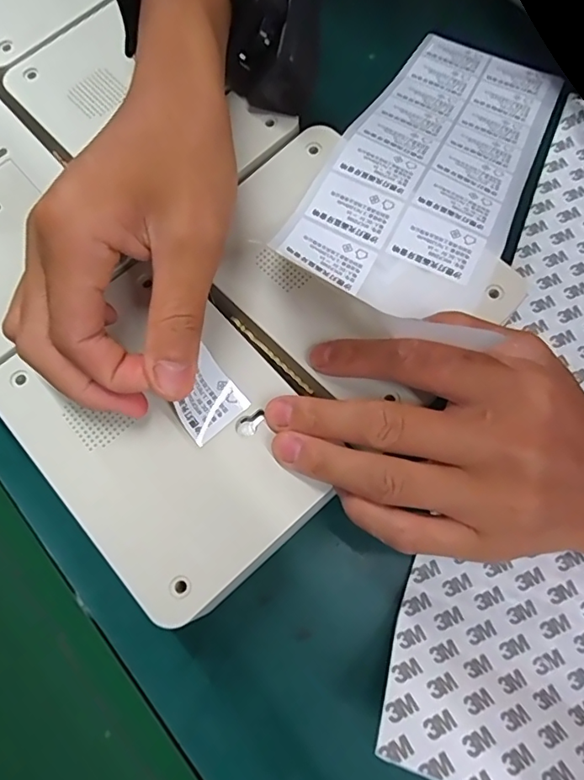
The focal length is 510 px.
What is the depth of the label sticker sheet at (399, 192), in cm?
27.6
